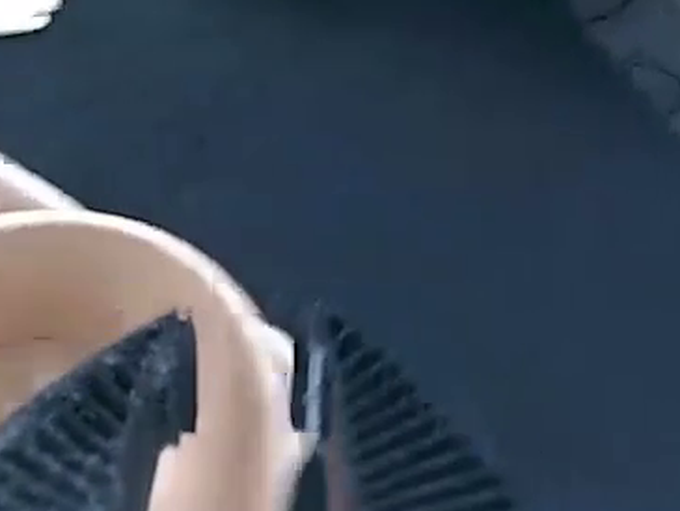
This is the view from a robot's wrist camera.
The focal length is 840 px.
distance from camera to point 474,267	35.3 cm
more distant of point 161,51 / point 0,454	point 161,51
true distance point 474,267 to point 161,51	15.3 cm
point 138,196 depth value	30.0 cm
